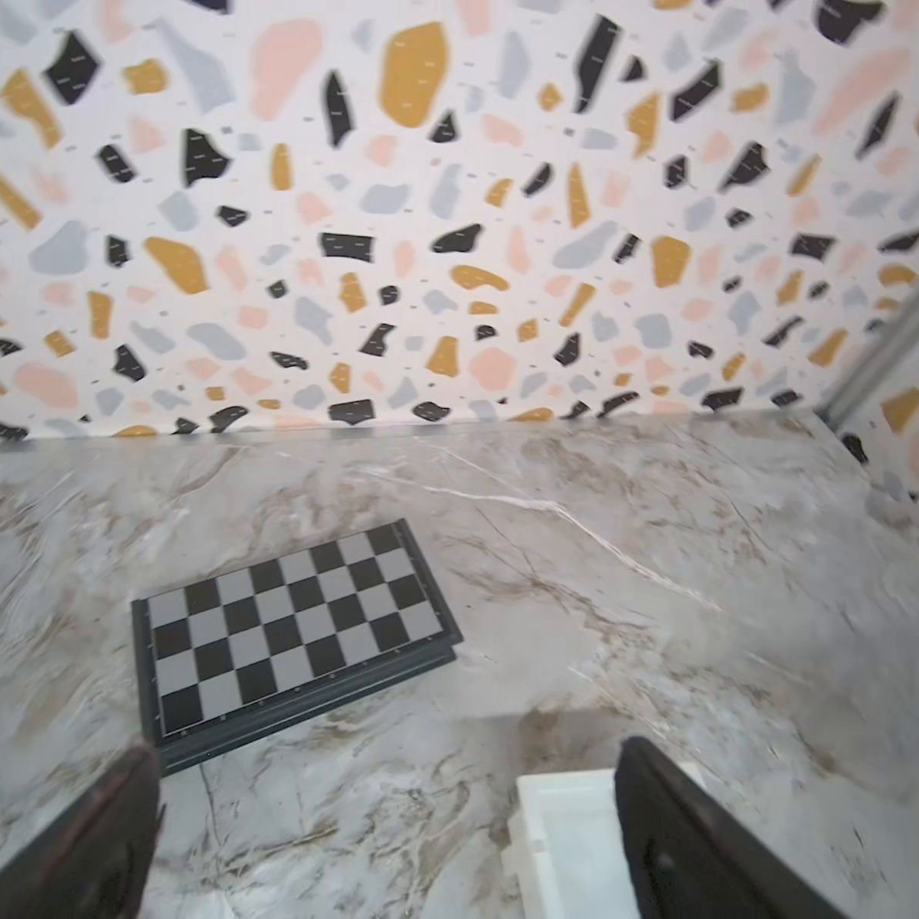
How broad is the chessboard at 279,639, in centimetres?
Something like 12.5 cm.
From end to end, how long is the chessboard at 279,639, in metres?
0.240 m.
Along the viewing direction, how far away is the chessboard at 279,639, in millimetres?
Approximately 409 mm.
